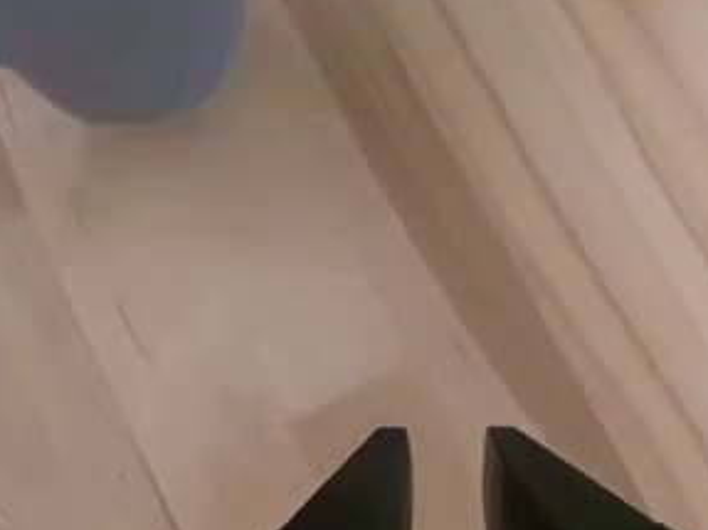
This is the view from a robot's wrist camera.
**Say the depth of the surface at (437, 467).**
About 10.2 inches

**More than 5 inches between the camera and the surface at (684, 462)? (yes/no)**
Yes

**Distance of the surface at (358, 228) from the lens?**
About 10.9 inches

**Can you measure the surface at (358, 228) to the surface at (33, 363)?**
About 4.6 inches

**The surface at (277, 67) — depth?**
About 11.4 inches

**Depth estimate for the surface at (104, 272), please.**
About 10.7 inches

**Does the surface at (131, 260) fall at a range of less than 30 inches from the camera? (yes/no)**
Yes

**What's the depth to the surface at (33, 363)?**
About 10.4 inches

